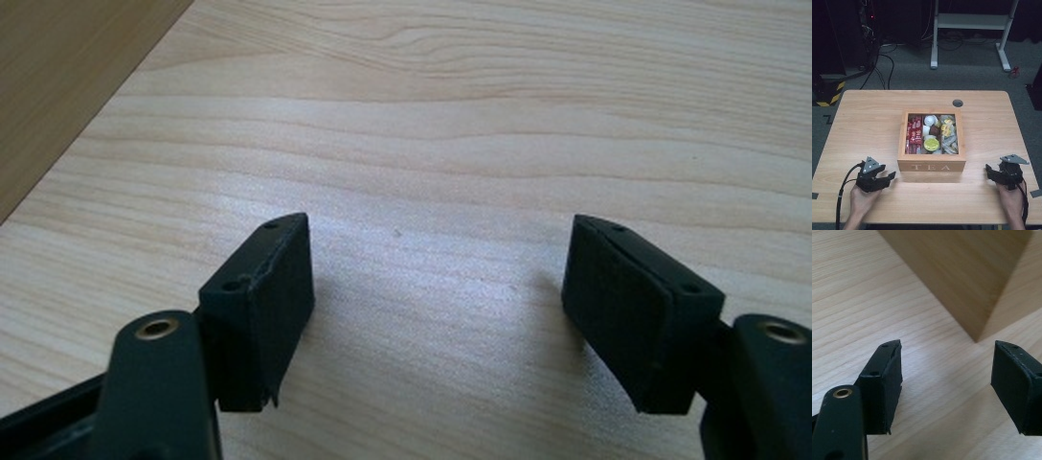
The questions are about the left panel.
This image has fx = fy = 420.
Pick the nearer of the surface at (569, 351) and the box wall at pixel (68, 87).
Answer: the surface at (569, 351)
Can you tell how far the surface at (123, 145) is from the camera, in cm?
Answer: about 12.9 cm
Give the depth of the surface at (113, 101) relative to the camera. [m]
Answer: about 0.138 m
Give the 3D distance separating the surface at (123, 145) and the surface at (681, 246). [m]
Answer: about 0.167 m
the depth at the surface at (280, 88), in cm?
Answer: about 14.1 cm
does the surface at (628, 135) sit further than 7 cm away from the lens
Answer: yes
